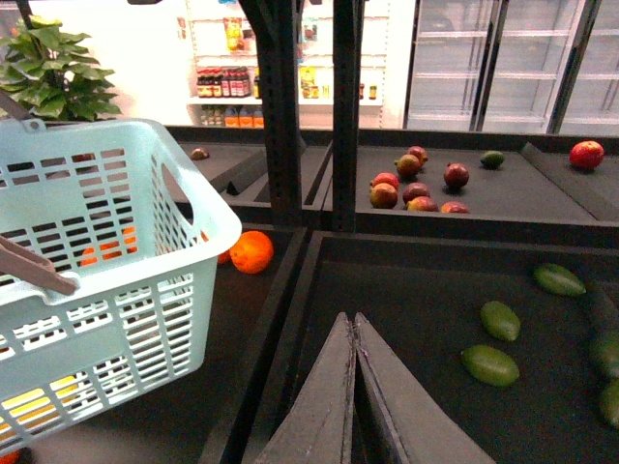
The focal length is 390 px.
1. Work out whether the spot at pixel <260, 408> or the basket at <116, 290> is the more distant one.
Farther: the spot at pixel <260, 408>
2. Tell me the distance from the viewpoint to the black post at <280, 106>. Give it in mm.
Estimated at 763 millimeters.
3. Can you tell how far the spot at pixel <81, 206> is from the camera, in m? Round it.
0.44 meters, roughly.
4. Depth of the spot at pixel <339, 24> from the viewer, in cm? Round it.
Estimated at 70 centimeters.
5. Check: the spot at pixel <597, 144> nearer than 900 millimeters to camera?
No
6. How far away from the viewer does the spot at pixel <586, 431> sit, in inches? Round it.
Depth: 3 inches.
